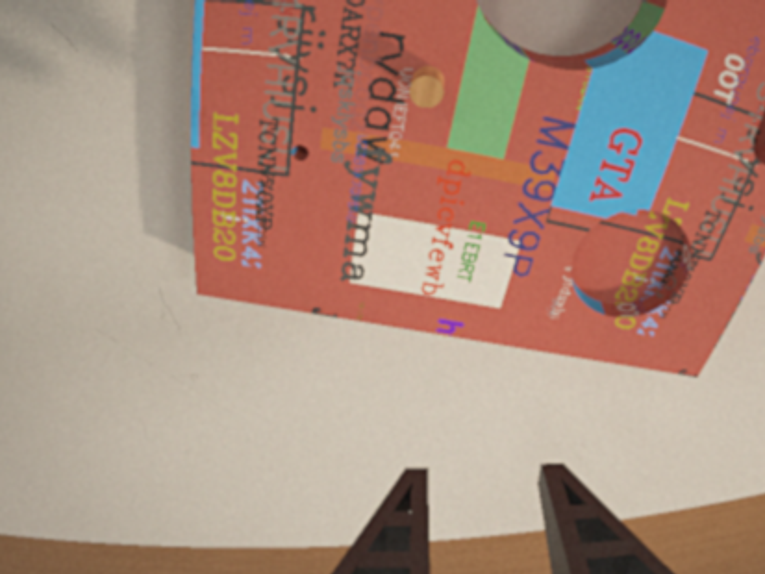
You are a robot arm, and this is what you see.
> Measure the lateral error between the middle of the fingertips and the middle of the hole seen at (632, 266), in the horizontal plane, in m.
About 0.042 metres
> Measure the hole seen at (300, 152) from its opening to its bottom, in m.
About 0.005 metres
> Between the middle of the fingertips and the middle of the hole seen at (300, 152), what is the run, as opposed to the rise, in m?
About 0.056 metres
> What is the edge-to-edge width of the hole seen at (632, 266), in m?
About 0.033 metres
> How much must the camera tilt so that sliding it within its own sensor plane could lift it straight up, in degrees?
About 56°
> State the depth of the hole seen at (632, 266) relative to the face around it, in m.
About 0.007 metres
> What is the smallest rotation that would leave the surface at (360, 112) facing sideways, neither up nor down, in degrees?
About 90°
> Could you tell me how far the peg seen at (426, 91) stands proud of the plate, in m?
About 0.010 metres
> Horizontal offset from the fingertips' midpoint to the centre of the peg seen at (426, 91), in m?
About 0.055 metres
